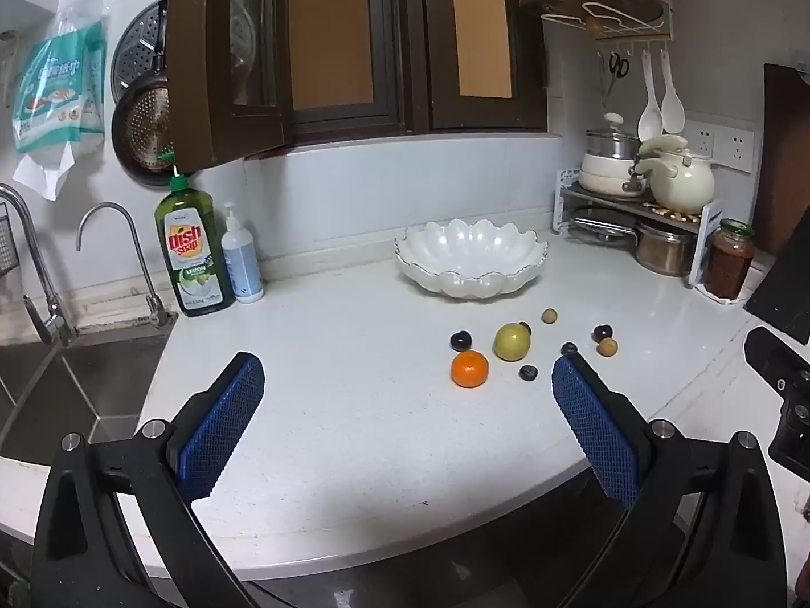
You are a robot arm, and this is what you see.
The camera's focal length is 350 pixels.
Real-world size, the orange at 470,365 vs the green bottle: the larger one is the green bottle.
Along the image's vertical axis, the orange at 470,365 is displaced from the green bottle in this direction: down.
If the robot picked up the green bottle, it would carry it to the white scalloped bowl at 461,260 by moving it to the right in the frame.
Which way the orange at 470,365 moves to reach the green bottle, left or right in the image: left.
